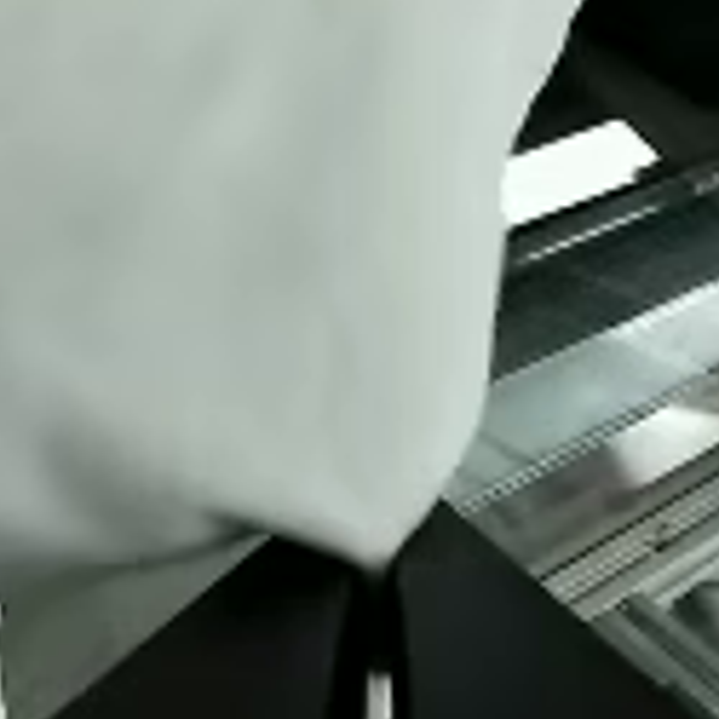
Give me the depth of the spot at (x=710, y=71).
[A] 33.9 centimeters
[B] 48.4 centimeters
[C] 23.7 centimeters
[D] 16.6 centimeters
[A]

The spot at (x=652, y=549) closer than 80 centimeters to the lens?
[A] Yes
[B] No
[A]

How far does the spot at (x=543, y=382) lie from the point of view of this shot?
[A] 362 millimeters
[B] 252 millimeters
[A]

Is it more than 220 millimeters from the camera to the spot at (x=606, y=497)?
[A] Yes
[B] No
[A]

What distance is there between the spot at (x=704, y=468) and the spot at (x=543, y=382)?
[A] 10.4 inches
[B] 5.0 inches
[B]

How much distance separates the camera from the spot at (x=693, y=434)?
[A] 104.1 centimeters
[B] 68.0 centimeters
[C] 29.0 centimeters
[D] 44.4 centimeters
[D]

